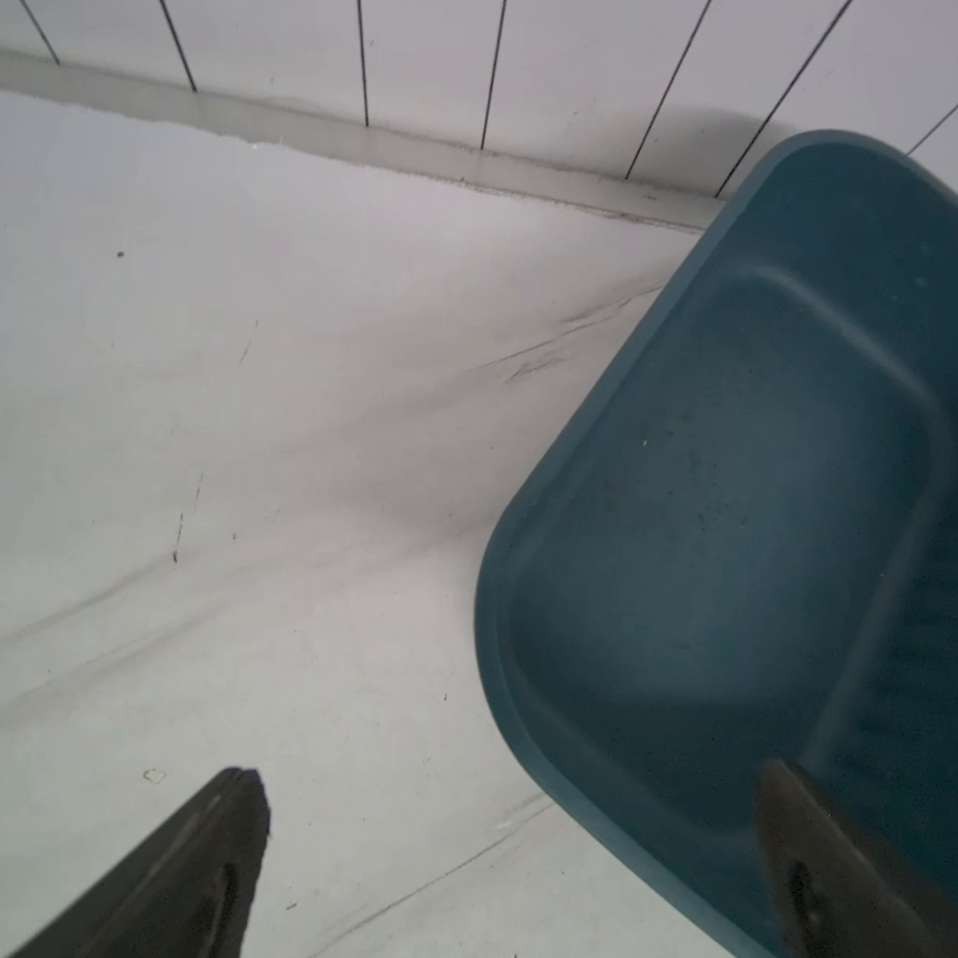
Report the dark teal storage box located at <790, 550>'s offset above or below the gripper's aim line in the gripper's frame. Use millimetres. Down: 39 mm.
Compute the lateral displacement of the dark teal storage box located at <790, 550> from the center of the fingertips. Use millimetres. Right: 127 mm.
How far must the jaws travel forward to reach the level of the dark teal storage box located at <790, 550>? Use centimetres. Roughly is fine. Approximately 13 cm.
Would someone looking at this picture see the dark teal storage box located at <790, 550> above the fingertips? Yes.
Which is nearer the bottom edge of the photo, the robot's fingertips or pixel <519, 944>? Pixel <519, 944>.
